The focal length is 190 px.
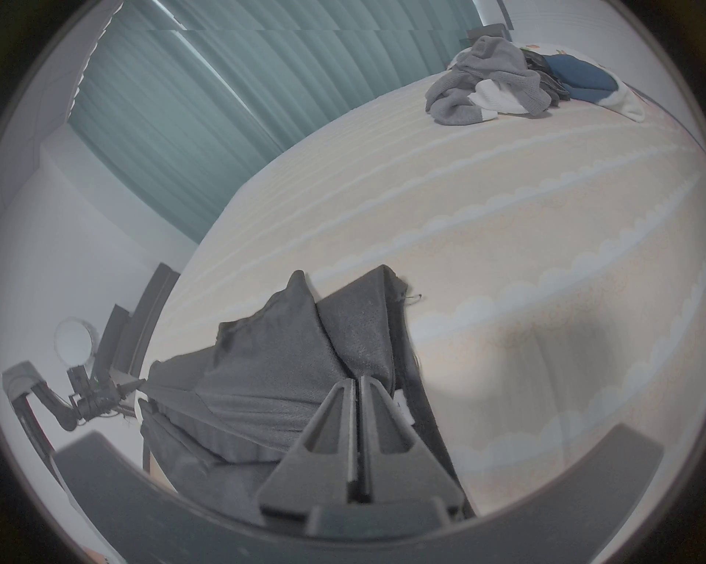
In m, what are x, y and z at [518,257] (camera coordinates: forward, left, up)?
(0.098, -0.107, 0.016)

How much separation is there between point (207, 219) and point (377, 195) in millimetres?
2332

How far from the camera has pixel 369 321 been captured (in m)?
0.113

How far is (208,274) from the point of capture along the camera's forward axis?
41.1 cm

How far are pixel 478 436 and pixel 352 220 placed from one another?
0.208m

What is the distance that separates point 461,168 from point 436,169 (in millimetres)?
28

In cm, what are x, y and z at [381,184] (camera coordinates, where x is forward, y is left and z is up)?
(21.4, -3.5, 11.8)

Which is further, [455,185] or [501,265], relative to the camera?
[455,185]

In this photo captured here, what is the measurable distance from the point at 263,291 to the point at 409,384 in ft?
0.631

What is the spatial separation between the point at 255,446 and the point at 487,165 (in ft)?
1.060

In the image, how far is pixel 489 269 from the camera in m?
0.106

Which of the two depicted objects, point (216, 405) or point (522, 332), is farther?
point (216, 405)

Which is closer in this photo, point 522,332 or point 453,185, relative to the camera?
point 522,332

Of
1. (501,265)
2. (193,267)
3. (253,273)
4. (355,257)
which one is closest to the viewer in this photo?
(501,265)

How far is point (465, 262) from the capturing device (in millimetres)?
116

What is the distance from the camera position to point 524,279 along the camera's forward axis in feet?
0.298

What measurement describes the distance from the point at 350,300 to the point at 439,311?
0.058 metres

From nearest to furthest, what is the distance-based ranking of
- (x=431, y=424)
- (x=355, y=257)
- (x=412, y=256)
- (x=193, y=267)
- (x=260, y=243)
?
(x=431, y=424), (x=412, y=256), (x=355, y=257), (x=260, y=243), (x=193, y=267)

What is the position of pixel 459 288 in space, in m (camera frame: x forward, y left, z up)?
(0.110, -0.067, -0.004)

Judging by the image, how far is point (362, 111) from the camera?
2.159ft

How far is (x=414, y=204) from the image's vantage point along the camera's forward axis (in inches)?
6.64

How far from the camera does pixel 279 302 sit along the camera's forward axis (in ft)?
0.563

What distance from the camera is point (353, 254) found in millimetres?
174
